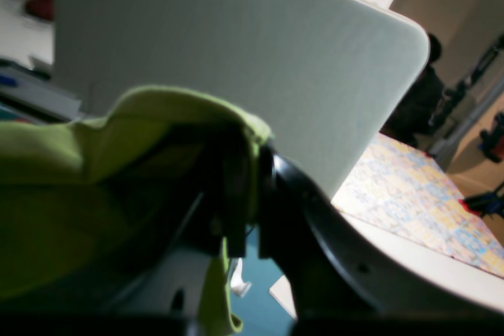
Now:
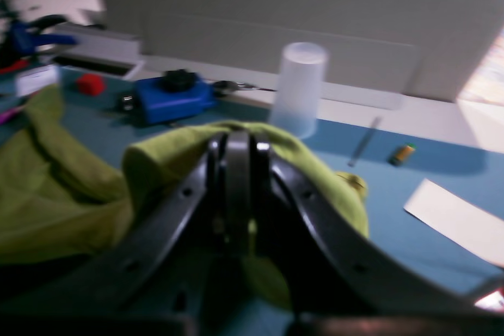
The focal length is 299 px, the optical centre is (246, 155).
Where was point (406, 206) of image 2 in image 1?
[271, 288]
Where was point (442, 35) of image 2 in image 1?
[316, 159]
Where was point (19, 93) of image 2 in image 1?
out of view
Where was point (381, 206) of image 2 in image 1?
[249, 283]
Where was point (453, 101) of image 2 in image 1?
hidden
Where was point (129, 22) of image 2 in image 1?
[76, 84]
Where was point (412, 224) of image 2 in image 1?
[268, 301]
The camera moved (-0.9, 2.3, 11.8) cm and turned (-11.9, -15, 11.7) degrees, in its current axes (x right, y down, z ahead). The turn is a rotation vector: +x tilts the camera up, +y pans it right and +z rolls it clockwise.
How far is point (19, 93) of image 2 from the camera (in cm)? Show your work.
Same point in image 1: out of view, so can't triangulate
Depth ~ 52.6 cm
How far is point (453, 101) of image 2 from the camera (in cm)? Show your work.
Same point in image 1: hidden, so can't triangulate
Depth ~ 57.9 cm
